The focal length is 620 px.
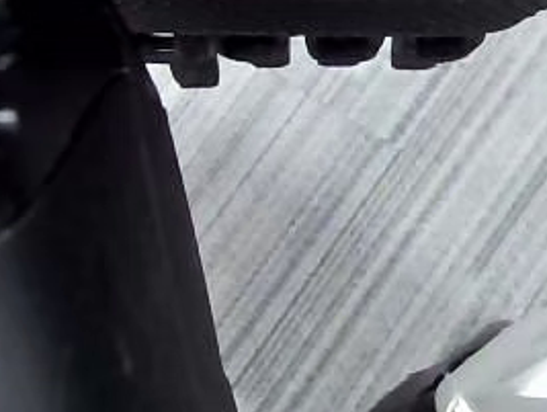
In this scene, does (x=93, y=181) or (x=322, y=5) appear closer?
(x=93, y=181)

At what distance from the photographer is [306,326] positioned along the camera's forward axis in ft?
1.95

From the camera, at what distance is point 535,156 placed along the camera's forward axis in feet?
1.90

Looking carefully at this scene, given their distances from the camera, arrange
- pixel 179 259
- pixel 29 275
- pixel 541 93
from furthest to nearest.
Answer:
pixel 541 93, pixel 179 259, pixel 29 275

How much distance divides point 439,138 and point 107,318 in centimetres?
58.1

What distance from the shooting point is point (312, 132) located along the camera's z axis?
0.63 meters

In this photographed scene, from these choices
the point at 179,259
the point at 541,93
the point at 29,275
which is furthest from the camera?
the point at 541,93

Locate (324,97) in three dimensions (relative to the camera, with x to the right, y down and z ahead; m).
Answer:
(0.052, -0.112, 0.636)

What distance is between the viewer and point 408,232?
591 mm

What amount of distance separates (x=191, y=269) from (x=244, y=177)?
0.57 meters

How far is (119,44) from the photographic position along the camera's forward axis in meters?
0.06

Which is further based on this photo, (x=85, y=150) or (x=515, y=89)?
(x=515, y=89)

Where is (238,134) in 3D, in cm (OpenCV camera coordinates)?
(-3.7, -7.6, 65.0)

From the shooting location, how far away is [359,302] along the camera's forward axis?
589mm

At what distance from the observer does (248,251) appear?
0.62m

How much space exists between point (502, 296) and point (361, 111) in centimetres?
21.9

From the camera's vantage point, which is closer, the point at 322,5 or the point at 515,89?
the point at 322,5

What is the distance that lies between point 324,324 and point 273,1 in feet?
1.76

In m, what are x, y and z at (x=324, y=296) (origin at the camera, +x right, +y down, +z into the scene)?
(0.049, 0.087, 0.598)

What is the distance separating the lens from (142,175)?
6.1cm

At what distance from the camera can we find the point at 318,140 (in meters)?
0.63

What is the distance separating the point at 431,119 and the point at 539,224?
13.8 centimetres

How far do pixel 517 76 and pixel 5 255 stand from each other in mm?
619
